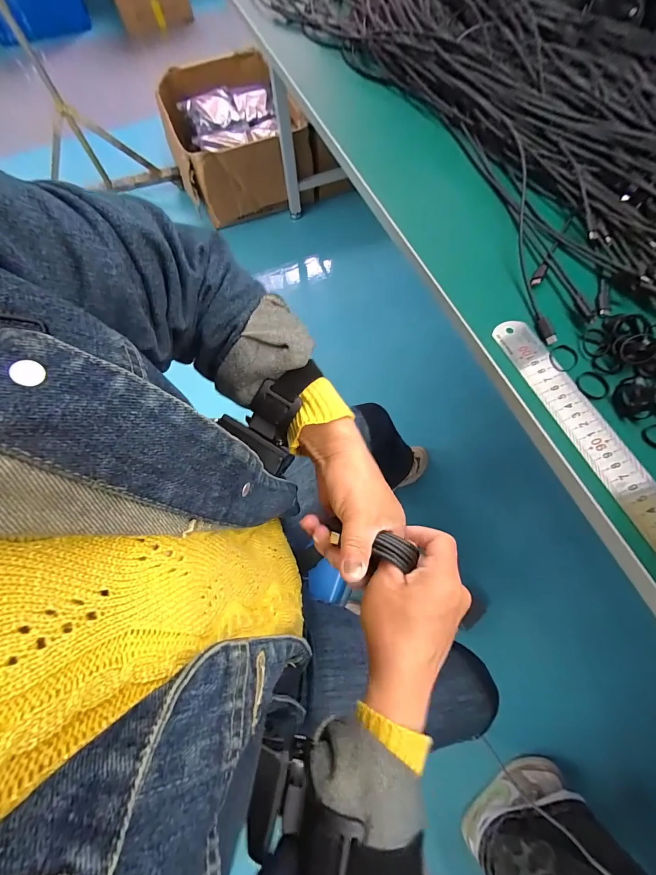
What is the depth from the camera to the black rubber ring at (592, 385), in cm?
31.4
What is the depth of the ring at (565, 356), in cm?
32.5
